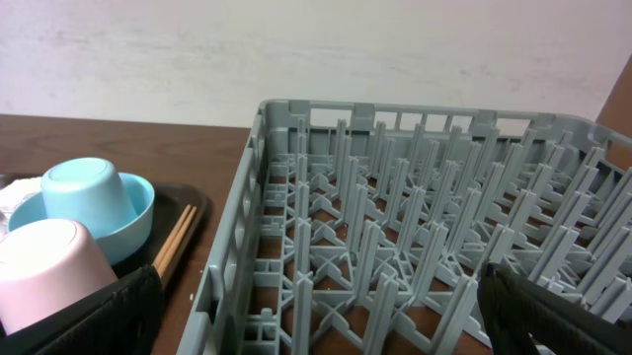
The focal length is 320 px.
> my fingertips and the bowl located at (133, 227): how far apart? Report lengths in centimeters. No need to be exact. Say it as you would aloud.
twenty-six centimetres
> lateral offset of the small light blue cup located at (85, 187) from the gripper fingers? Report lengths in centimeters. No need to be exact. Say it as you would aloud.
left nineteen centimetres
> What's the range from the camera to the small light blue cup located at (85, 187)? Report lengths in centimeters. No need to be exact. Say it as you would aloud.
twenty-seven centimetres
